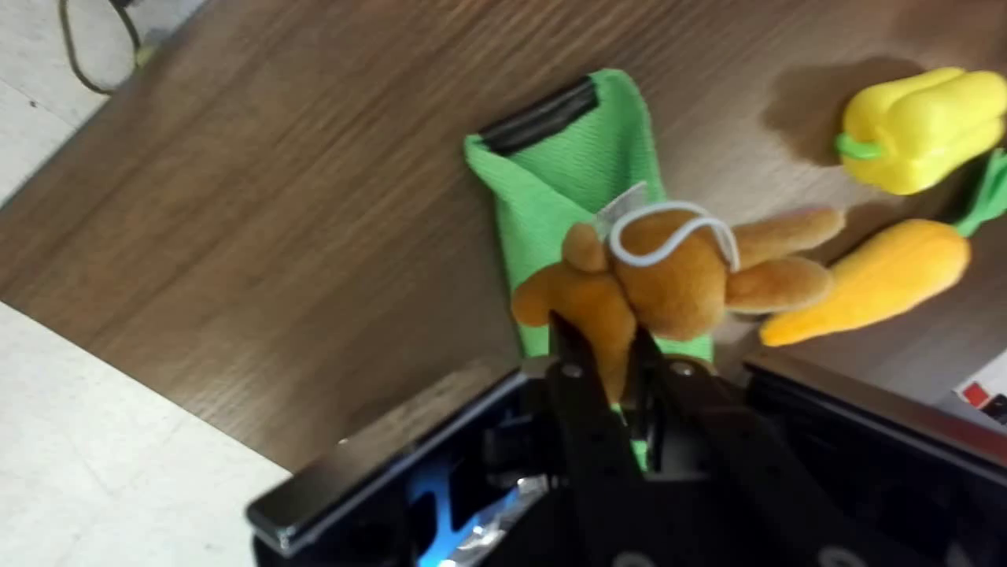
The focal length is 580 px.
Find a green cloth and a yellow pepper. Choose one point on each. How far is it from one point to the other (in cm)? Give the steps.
Green cloth: pixel (613, 142), depth ~ 24.7 cm
Yellow pepper: pixel (916, 130), depth ~ 24.3 cm
Gap across the image ~ 12.6 cm
Depth gap = 24.7 - 24.3 = 0.4 cm
Total distance = sqrt(gap across the image**2 + depth gap**2) = sqrt(12.6**2 + 0.4**2) = 12.6 cm
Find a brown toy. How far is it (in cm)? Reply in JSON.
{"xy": [669, 292], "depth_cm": 15.0}
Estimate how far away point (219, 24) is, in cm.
20.1
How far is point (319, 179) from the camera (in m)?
0.23
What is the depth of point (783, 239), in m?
0.16
